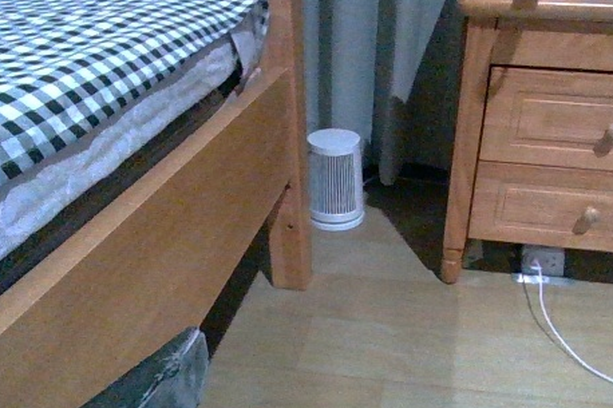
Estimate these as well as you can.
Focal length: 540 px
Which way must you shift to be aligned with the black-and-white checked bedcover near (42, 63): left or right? left
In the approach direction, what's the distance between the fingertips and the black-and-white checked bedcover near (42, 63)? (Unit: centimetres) 29.3 centimetres
